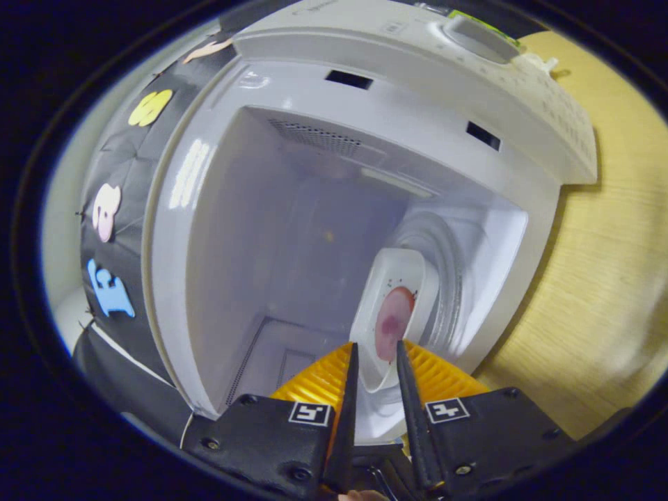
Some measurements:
Between the open microwave @ <364, 139> and the point at <483, 228>, the one that lies farther from the camera is the point at <483, 228>.
The distance from the open microwave @ <364, 139> to the point at <438, 339> is 171 mm.
The estimated depth of the point at <410, 157> from the camera is 101 mm.
The point at <473, 126> and the point at <410, 157> are 43 mm apart.
